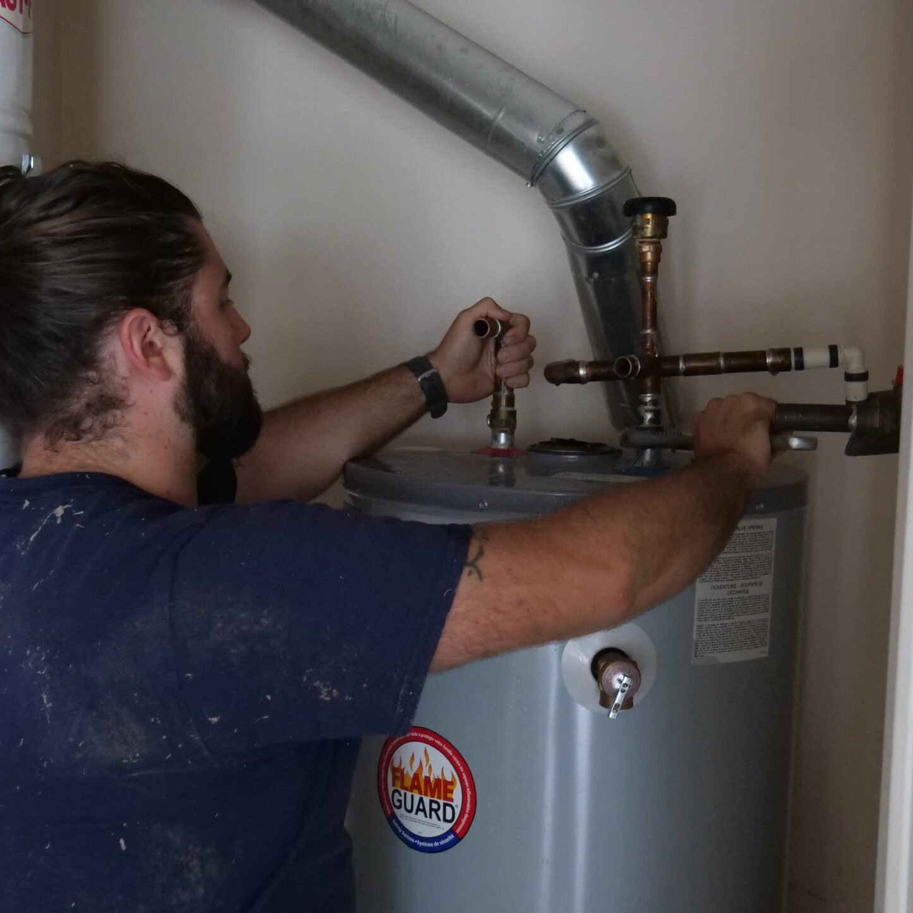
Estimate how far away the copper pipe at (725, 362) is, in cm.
120.7
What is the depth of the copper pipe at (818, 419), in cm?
105.6
